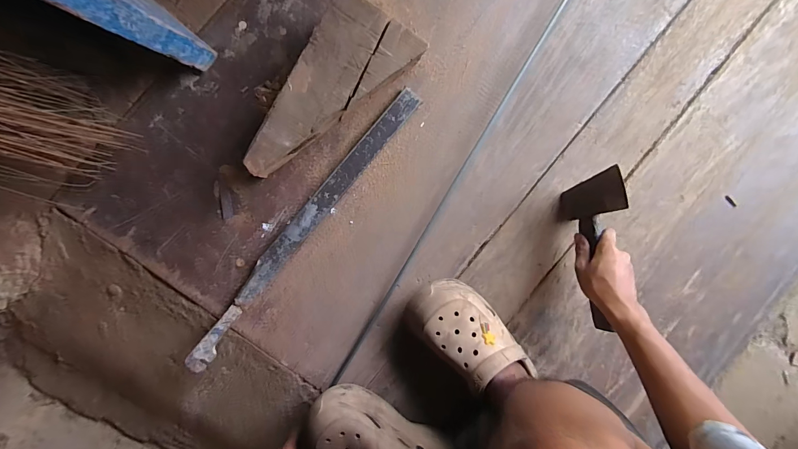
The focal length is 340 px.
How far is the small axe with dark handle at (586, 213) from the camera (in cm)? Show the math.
Edge pixels: (615, 164), (596, 329)
True size ≈ 26.6 cm
Size in pixels = √((615 − 596)² + (329 − 164)²) = 166 px
Depth = focal length × true size / size in pixels = 340 × 26.6 / 166 = 54.5 cm
